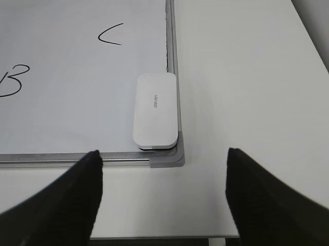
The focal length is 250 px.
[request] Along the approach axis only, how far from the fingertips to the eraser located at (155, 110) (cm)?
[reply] 22.5
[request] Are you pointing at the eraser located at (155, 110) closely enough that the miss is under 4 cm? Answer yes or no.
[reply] No.
